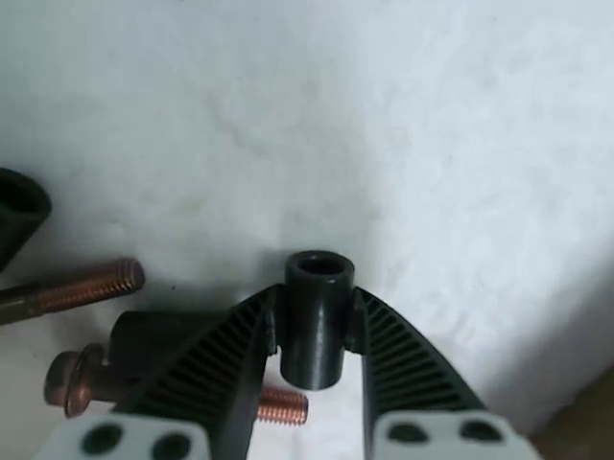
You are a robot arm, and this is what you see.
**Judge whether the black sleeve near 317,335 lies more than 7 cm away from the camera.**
yes

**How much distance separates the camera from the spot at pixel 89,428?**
approximately 7 cm

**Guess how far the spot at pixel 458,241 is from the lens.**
approximately 11 cm

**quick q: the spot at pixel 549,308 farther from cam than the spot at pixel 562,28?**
yes

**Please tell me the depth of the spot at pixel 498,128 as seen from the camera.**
approximately 10 cm

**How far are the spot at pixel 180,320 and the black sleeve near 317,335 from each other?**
approximately 4 cm

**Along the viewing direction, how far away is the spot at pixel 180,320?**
approximately 12 cm

